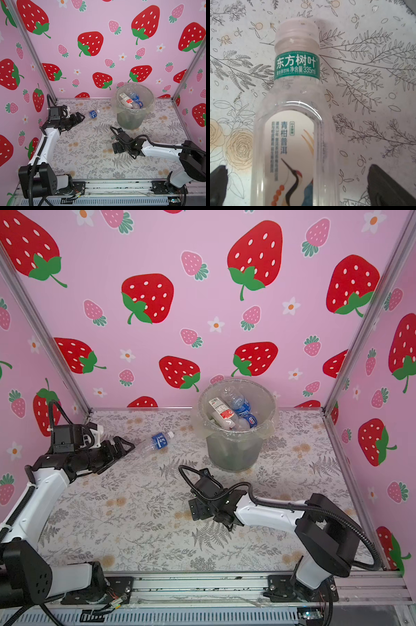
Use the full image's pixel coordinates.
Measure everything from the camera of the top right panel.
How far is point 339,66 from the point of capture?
0.154 metres

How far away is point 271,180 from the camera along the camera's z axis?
0.293ft

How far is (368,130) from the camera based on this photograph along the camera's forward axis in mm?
150

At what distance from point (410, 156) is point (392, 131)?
2.5 cm

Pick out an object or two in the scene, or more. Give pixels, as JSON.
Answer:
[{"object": "green neck band", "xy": [297, 65]}]

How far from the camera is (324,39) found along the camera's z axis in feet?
0.510

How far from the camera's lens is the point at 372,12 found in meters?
0.156

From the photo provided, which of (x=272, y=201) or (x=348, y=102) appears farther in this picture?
(x=348, y=102)

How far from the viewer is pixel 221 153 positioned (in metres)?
0.151

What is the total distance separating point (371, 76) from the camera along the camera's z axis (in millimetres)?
153

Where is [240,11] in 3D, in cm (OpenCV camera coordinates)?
(-8.5, -10.1, 15.8)

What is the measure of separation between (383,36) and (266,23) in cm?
12.6

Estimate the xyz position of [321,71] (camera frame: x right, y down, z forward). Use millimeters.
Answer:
(8, -32, 154)

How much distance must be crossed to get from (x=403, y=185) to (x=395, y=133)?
4.2 centimetres

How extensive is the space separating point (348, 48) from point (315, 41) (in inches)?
2.02

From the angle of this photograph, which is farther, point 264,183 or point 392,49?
point 392,49

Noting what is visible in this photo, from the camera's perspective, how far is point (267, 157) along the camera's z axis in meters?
0.091
